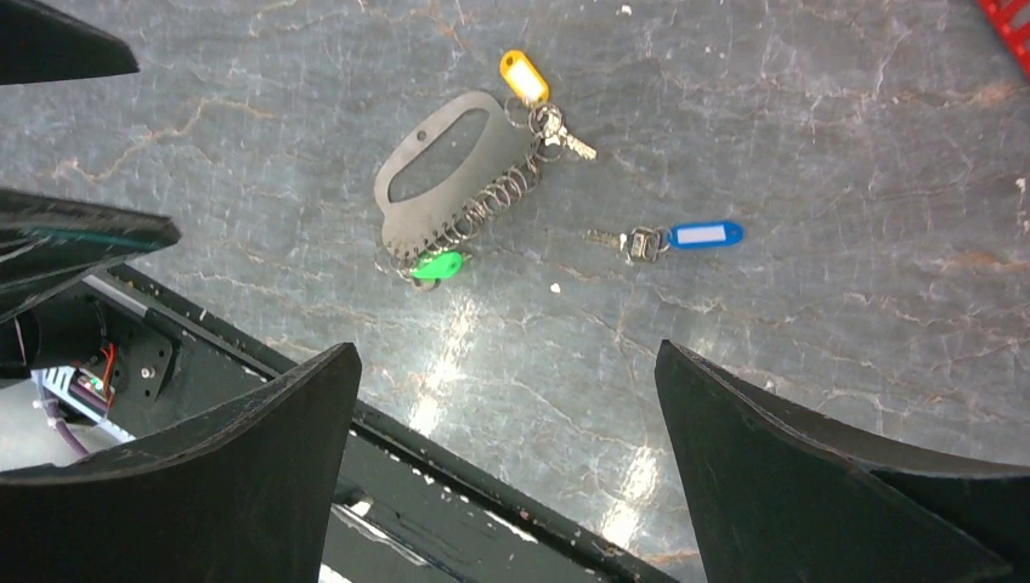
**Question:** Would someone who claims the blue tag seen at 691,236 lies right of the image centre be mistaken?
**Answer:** No.

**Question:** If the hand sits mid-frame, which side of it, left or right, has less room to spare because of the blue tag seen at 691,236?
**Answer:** Right.

